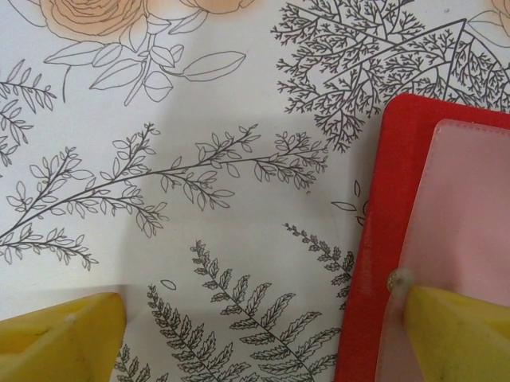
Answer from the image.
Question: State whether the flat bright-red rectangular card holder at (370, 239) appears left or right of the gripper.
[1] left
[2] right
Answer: 2

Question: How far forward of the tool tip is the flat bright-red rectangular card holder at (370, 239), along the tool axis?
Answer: 0.8 cm

